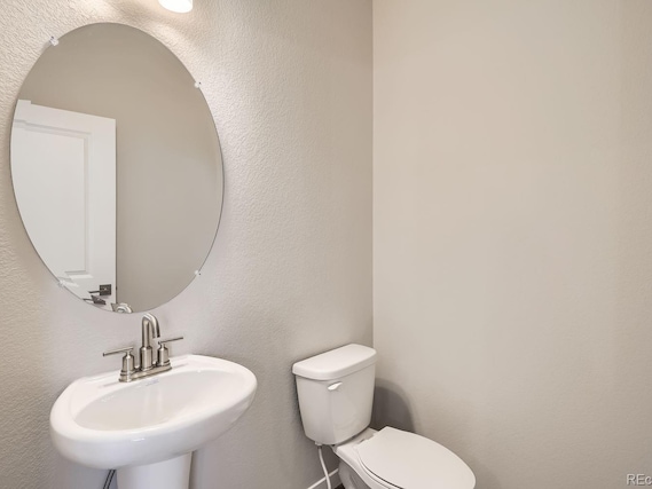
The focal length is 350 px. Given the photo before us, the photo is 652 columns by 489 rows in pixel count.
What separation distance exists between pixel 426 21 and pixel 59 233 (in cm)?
181

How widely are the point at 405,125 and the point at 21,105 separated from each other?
1.53m

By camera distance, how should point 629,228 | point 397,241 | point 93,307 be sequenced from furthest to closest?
point 397,241 → point 629,228 → point 93,307

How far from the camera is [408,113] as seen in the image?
180 cm

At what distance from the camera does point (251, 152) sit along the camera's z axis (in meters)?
1.41

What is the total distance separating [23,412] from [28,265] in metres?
0.39

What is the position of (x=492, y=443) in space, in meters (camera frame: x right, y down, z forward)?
(0.74, 0.89, 1.53)

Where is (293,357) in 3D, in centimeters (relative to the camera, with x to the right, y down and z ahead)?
(-14, 51, 156)

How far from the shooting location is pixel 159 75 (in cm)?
118

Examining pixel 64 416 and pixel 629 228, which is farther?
pixel 629 228

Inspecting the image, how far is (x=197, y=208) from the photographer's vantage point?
127 cm

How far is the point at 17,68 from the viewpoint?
925 millimetres

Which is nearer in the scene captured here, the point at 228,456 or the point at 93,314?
the point at 93,314

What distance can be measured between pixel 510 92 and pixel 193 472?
1.94 meters

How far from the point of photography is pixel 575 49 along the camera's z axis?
1.32 metres

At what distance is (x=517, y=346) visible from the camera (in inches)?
57.7

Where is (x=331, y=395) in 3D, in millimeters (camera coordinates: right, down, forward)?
(25, 632, 1453)

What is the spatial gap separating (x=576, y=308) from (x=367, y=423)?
1021 millimetres

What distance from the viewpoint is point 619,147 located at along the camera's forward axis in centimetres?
125

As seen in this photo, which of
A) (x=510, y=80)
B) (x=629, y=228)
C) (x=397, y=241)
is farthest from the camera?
(x=397, y=241)

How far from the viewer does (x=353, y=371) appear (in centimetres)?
153

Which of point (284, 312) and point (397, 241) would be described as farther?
point (397, 241)

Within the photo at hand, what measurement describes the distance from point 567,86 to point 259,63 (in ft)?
4.02
